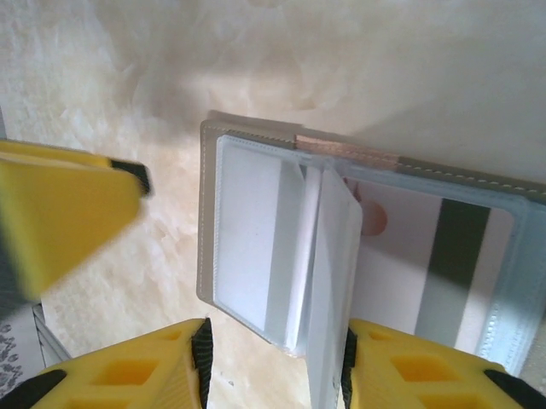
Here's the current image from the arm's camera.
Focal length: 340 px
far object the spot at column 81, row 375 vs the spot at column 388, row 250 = The spot at column 388, row 250.
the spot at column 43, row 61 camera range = 0.305 m.
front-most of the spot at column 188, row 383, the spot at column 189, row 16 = The spot at column 188, row 383.
